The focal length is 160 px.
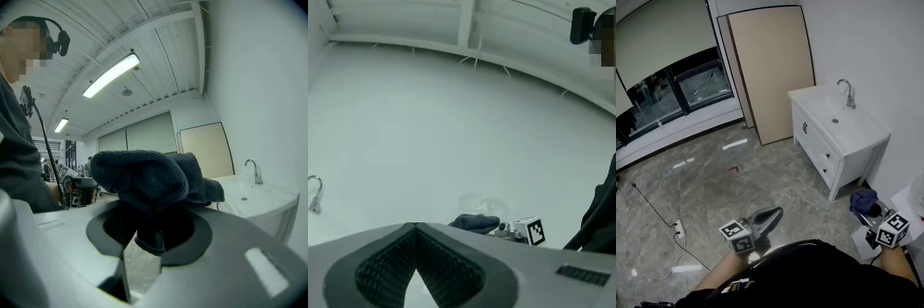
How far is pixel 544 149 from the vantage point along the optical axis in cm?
146.4

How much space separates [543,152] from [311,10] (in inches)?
131.02

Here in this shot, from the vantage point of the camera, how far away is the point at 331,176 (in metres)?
1.03

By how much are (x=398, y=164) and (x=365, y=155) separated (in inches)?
12.02

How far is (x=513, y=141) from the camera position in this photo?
4.730ft

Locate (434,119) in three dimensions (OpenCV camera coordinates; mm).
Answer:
(-237, -303, 1396)

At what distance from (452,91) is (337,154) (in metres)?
1.27

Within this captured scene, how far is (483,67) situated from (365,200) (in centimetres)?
187.1

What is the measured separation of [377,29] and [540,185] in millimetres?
2657

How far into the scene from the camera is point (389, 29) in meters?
1.63

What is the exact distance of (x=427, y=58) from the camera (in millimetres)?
1739

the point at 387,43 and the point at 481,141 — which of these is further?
the point at 387,43

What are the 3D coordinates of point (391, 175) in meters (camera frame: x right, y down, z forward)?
(-0.533, 0.169, 1.134)

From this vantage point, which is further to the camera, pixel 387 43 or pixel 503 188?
pixel 387 43

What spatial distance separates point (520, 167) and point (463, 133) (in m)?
0.55

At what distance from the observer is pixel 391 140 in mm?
1247

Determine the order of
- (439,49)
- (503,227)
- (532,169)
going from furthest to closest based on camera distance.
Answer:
(439,49) > (532,169) > (503,227)

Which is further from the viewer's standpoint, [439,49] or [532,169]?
[439,49]

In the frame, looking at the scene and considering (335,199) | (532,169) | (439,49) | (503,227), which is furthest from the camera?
(439,49)

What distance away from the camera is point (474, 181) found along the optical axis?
48.69 inches

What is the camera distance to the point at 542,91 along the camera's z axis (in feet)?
5.88

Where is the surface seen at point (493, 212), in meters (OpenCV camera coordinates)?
(0.166, 0.289, 0.806)

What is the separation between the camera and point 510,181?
1.29 meters
